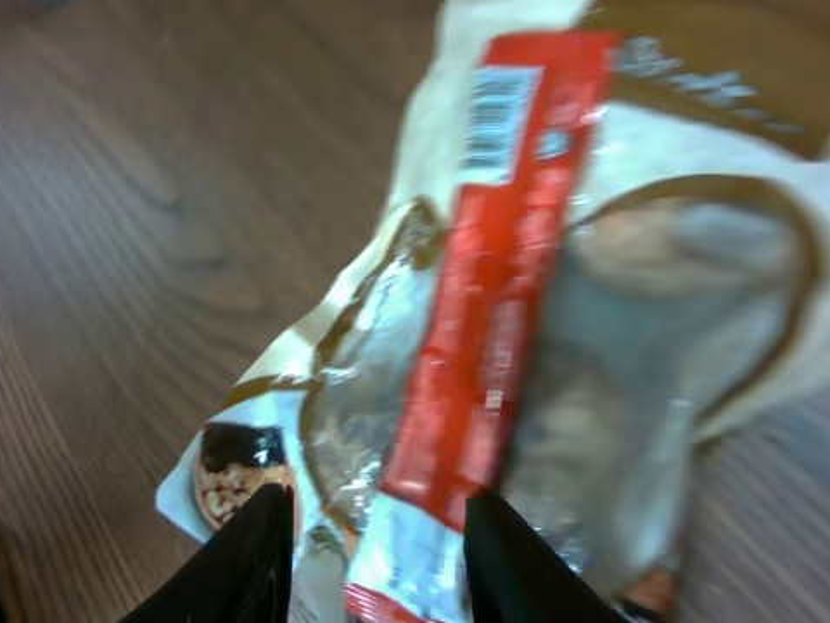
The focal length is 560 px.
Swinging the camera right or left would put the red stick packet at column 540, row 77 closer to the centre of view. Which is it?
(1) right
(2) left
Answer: (1)
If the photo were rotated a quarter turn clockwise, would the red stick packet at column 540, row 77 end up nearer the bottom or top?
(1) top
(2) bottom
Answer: (2)
